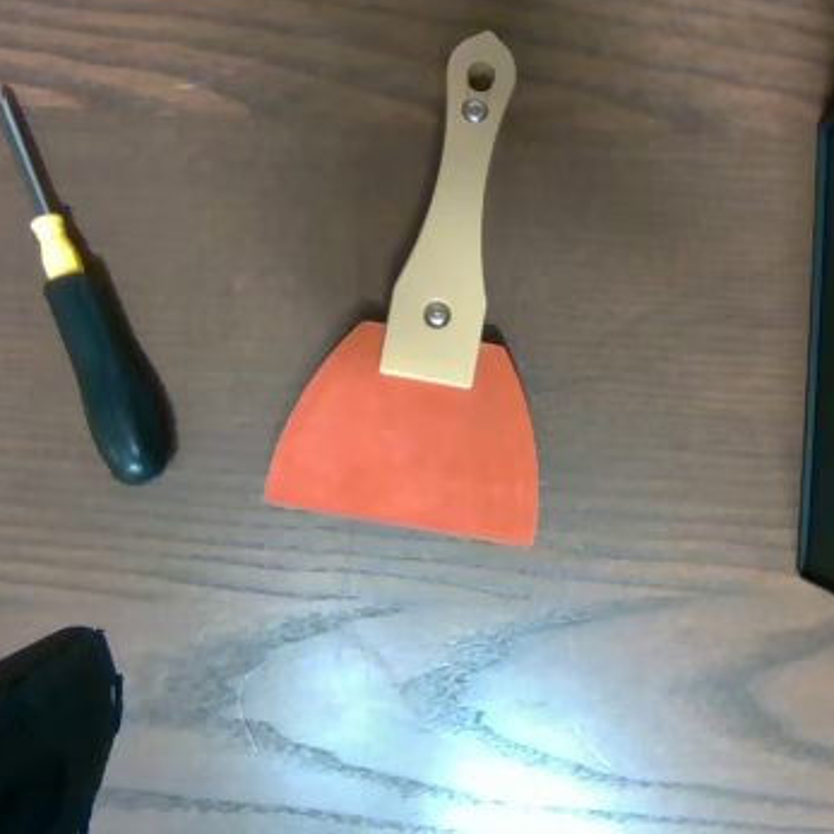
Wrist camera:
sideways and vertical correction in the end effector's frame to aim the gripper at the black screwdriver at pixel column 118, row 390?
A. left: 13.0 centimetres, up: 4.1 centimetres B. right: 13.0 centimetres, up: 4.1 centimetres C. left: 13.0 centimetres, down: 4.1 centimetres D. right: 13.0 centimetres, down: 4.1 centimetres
C
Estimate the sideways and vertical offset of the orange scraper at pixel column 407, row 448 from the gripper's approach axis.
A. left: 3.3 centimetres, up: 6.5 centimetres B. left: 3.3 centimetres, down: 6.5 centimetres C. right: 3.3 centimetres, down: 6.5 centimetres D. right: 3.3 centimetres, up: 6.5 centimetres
B
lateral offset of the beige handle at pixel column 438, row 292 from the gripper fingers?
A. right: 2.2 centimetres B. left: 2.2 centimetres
B
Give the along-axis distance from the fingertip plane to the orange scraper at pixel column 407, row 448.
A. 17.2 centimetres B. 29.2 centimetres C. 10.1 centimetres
A
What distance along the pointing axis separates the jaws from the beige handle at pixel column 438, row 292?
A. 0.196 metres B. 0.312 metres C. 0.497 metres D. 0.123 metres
A
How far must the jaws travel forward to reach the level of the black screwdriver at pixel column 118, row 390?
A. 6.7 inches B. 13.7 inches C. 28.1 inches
A
